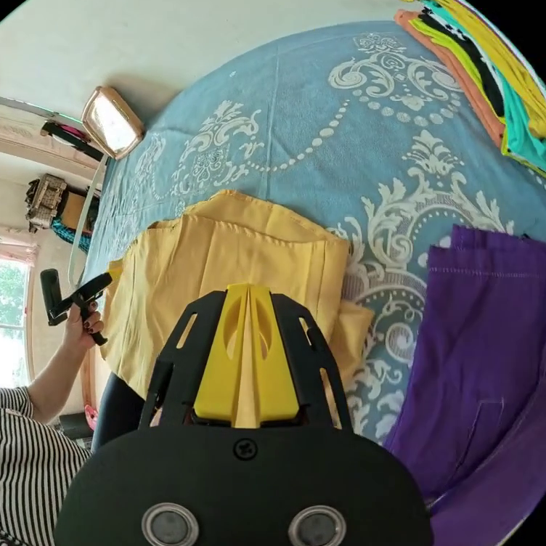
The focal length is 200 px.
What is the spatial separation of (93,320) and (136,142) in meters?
0.939

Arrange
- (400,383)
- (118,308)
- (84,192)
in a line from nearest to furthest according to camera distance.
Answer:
(400,383) → (118,308) → (84,192)

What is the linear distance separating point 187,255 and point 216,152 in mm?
251

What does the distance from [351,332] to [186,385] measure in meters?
0.160

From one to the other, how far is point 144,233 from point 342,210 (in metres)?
0.432

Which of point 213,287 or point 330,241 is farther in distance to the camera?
point 213,287

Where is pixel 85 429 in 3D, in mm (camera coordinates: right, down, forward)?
(-3258, 2744, 1866)

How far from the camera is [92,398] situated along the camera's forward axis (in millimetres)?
2245

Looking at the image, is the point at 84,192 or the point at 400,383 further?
the point at 84,192

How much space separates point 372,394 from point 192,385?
0.198 m

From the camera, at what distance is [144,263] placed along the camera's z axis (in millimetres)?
400

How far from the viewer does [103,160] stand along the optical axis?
894mm

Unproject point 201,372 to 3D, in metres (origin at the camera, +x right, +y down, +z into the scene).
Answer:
(-0.025, 0.036, 0.064)

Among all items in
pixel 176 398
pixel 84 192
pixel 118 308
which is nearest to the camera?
pixel 176 398

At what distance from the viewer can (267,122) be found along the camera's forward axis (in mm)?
335

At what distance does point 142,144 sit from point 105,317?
0.785 meters

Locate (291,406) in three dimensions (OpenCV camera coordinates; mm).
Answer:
(7, 44, 59)

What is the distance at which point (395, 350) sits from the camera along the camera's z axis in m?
0.179

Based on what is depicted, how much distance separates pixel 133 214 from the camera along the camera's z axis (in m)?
0.589

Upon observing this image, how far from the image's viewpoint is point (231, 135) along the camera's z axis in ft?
1.254

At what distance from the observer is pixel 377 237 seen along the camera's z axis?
210 millimetres

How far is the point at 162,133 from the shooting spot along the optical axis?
0.603 meters

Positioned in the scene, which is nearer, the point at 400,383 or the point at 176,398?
the point at 176,398
